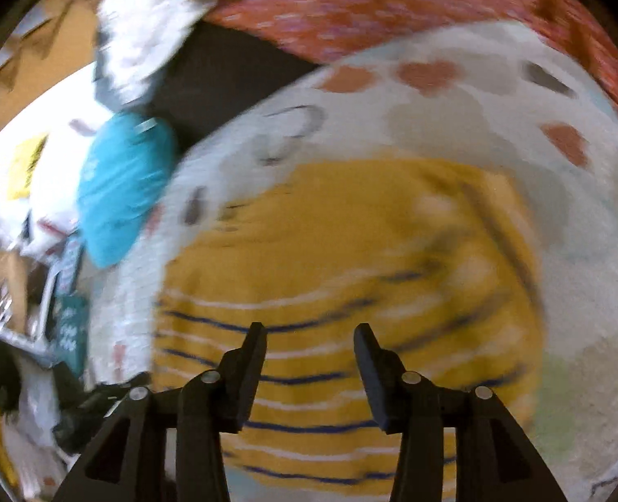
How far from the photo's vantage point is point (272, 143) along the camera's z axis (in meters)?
0.313

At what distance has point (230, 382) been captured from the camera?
0.071 m

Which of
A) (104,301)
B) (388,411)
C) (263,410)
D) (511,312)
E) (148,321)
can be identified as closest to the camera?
(388,411)

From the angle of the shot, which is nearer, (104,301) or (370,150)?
(370,150)

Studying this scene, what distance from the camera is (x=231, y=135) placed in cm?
39.0

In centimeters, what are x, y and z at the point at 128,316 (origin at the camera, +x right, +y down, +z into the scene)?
(-31.7, 11.1, 34.5)

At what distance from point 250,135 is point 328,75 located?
0.157 m

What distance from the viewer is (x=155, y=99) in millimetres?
394

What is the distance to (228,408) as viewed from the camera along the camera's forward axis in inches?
2.43

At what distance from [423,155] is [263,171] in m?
0.186

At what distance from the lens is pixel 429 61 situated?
0.772ft

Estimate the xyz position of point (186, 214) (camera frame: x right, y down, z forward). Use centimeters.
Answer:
(-19.1, -5.8, 35.5)

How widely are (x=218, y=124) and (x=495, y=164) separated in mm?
497

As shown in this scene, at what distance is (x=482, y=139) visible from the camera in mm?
177

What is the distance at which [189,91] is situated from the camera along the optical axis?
0.393m

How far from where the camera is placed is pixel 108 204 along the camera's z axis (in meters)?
0.397

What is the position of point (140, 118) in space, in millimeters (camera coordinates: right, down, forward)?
(-363, -292, 396)

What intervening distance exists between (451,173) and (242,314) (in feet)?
0.644

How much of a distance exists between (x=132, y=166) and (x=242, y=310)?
42.0cm

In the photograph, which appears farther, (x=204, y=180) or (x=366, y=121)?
(x=204, y=180)

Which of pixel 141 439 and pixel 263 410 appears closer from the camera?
pixel 141 439

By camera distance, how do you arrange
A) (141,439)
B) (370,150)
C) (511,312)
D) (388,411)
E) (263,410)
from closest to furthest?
(141,439) → (388,411) → (511,312) → (263,410) → (370,150)

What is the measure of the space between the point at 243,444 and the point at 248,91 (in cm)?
52.5
